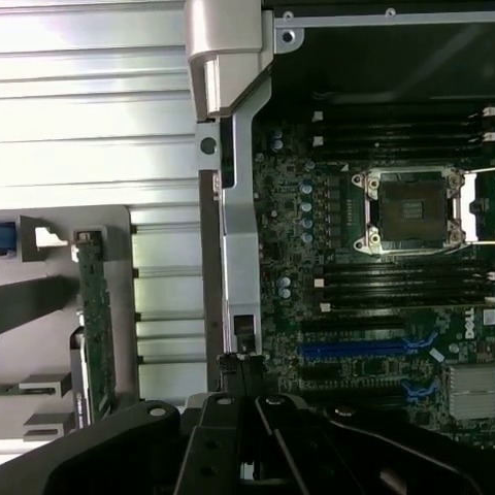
**What gripper opening do I need for the CPU socket? Don't use digits.**
Eight centimetres

**For this image, determine the depth of the motherboard at (401, 221). Don't use digits.**
Thirty-five centimetres

**What is the depth value of the CPU socket? Don't use digits.**
Thirty-five centimetres

